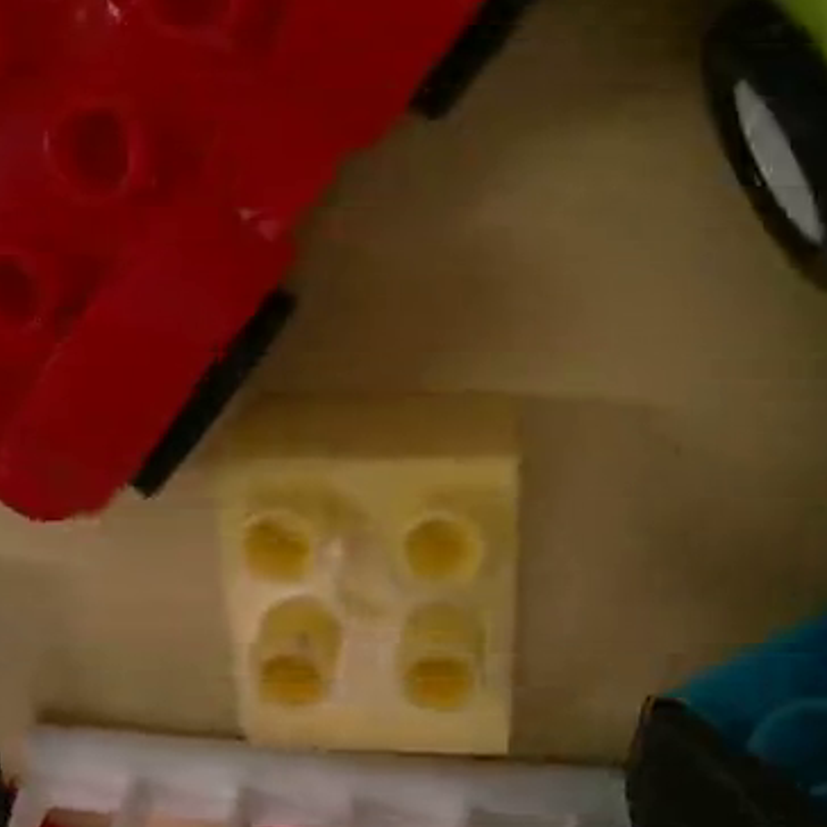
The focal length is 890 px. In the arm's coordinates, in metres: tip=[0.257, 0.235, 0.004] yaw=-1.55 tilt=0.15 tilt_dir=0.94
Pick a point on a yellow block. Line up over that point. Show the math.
Yellow block: pixel (371, 573)
Going straight down, the gripper lands at: (320, 720)
Offset right in the picture ≈ 0.005 m
Offset up in the picture ≈ 0.019 m
Picture right, in the arm's axes = (cos(yaw), sin(yaw)) = (cos(-1.55), sin(-1.55)) = (0.021, -1.000)
Picture up, in the arm's axes = (-sin(yaw), cos(yaw)) = (1.000, 0.021)
Move = offset right * picture right + offset up * picture up = 0.005 * (0.021, -1.000) + 0.019 * (1.000, 0.021) = (0.019, -0.005) m
Goal = tip + move = (0.257, 0.235) + (0.019, -0.005) = (0.276, 0.230) m
Distance to move = sqrt(0.019^2 + (-0.005)^2) = 0.01965 m
Lined up before moving (within 0.02 m)? 0.01965 < 0.02, so yes
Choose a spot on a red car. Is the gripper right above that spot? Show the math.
Red car: pixel (89, 176)
Going straight down, the gripper lands at: (320, 720)
Offset right in the picture ≈ -0.020 m
Offset up in the picture ≈ 0.059 m
Picture right, in the arm's axes = (cos(yaw), sin(yaw)) = (cos(-1.55), sin(-1.55)) = (0.021, -1.000)
Picture up, in the arm's axes = (-sin(yaw), cos(yaw)) = (1.000, 0.021)
Move = offset right * picture right + offset up * picture up = -0.020 * (0.021, -1.000) + 0.059 * (1.000, 0.021) = (0.059, 0.021) m
Goal = tip + move = (0.257, 0.235) + (0.059, 0.021) = (0.316, 0.256) m
Distance to move = sqrt(0.059^2 + 0.021^2) = 0.063 m
Lined up (within 0.02 m)? 0.063 >= 0.02, so no
